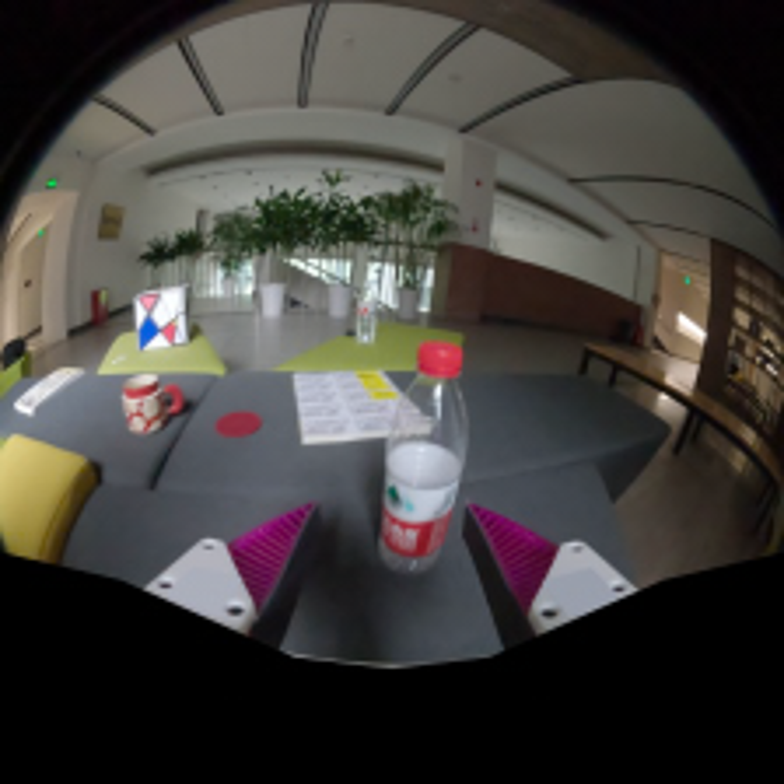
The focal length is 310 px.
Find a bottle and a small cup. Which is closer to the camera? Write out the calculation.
Bottle: at (428, 439), depth ≈ 22.9 cm
Small cup: at (145, 407), depth ≈ 41.0 cm
Depths: 22.9 < 41.0
Answer: bottle
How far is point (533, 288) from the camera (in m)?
5.00
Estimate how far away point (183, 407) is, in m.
0.55
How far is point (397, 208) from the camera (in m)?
3.56
